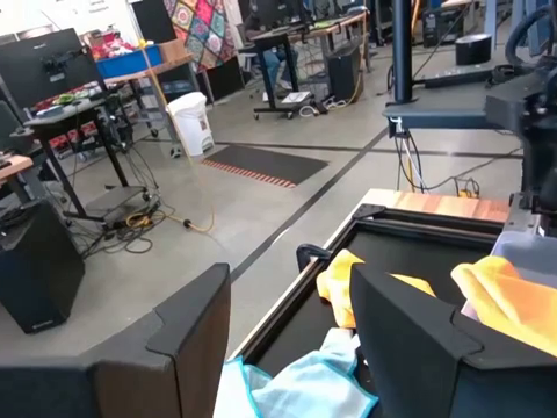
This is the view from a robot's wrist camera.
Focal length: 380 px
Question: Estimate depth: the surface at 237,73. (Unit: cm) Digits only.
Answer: 621.9

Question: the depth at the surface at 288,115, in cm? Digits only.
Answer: 478.2

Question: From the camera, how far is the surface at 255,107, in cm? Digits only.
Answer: 527.1

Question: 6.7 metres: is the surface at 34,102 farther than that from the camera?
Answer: no

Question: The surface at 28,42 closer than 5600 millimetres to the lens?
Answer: yes

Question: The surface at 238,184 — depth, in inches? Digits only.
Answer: 134.2

